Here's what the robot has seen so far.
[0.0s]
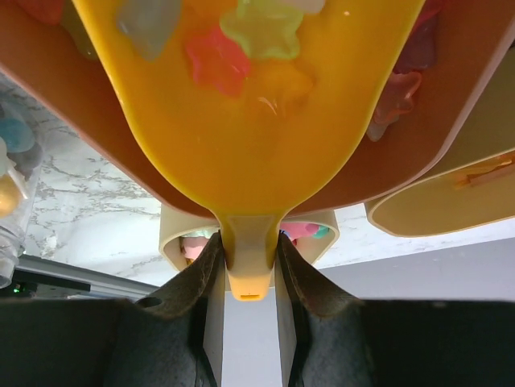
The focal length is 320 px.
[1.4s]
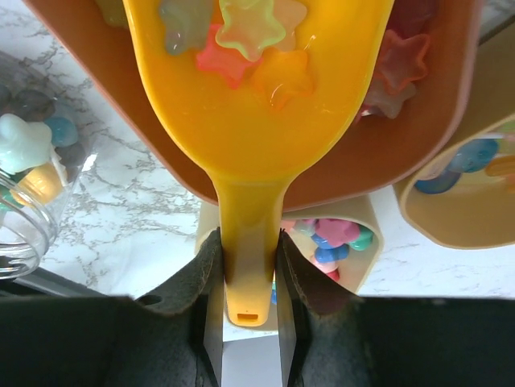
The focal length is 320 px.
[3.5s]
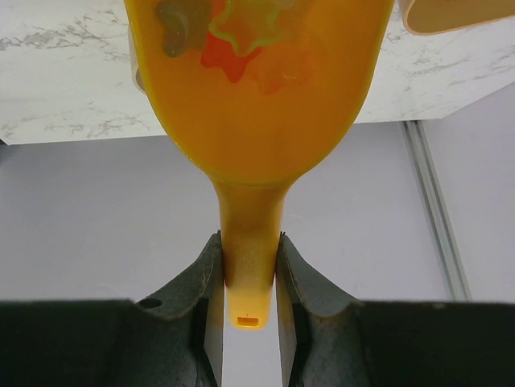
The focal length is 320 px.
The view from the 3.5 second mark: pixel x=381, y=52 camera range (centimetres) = 32.4
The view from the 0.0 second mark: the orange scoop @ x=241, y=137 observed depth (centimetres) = 9.0
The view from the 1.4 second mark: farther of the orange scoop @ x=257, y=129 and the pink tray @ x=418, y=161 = pink tray
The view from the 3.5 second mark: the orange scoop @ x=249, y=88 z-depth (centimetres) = 8.6
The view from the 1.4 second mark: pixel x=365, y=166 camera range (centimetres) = 13.1
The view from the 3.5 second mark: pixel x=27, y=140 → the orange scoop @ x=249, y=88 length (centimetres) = 38.8
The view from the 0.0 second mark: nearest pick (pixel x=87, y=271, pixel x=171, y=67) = pixel x=171, y=67
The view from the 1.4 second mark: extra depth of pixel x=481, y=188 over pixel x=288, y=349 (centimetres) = 8.4
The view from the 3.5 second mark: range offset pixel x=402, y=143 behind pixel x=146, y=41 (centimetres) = 56.4
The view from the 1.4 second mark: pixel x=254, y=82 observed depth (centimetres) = 9.1
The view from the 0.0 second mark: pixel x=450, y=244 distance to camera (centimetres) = 41.8
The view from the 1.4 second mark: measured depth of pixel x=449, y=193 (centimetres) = 17.6
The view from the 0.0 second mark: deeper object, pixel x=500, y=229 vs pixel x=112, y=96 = pixel x=500, y=229
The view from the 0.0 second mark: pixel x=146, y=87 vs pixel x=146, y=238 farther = pixel x=146, y=238
